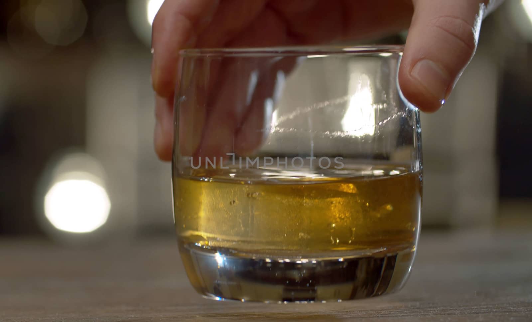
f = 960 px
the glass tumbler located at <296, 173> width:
9.1 centimeters
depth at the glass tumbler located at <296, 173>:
33.8 centimeters
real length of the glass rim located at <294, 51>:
8.0 centimeters
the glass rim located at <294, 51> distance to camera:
33.6 centimeters
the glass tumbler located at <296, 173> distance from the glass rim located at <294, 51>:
4.3 centimeters
